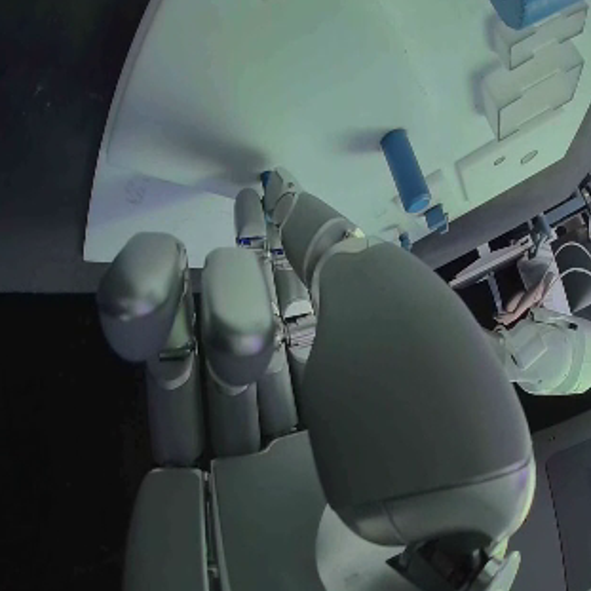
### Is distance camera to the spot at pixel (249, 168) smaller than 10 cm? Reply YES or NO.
NO

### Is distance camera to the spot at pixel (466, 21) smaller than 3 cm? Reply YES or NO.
NO

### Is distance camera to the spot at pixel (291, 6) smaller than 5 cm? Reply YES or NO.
NO

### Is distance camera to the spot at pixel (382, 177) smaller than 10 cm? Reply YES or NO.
NO

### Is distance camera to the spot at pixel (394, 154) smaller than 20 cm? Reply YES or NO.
YES

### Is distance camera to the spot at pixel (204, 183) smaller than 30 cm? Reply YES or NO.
YES

